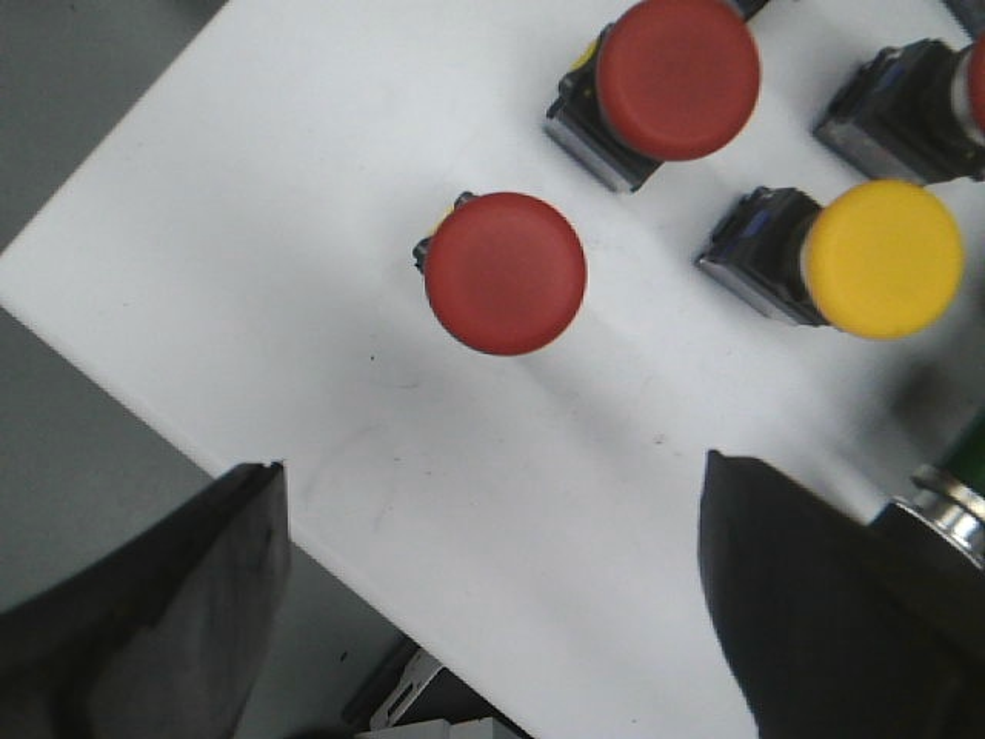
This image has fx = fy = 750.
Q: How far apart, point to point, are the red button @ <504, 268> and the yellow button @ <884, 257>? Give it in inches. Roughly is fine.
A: Roughly 4 in.
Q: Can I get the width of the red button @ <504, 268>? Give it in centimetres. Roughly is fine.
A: Roughly 4 cm.
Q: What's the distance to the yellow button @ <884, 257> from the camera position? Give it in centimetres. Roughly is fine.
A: Roughly 18 cm.
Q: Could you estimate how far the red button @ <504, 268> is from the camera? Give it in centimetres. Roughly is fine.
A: Roughly 17 cm.
